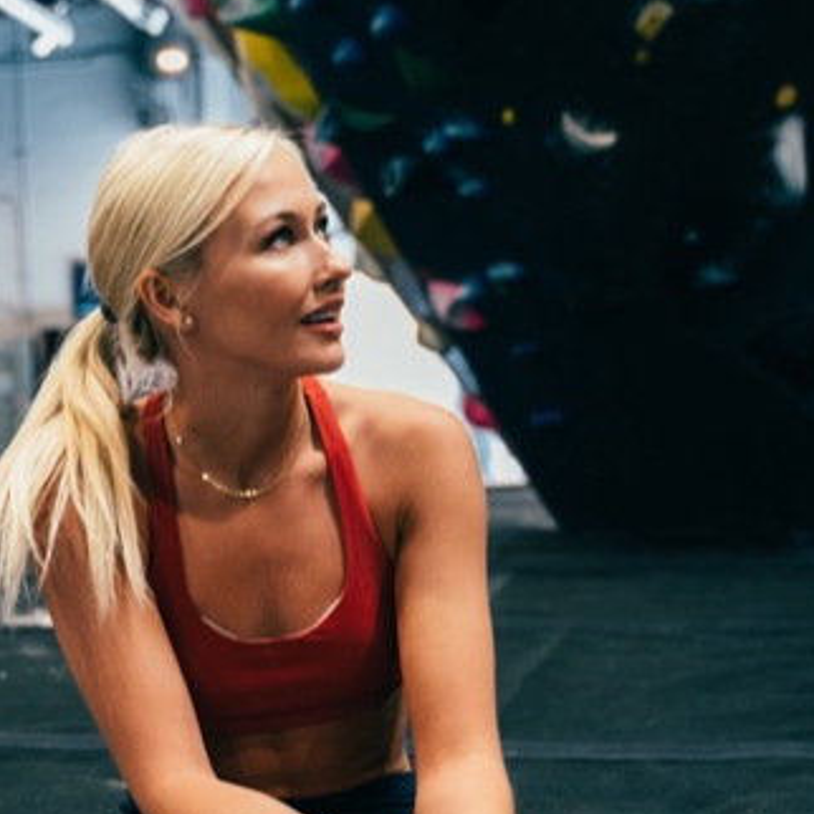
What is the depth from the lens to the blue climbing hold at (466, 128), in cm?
392.0
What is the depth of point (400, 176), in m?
4.14
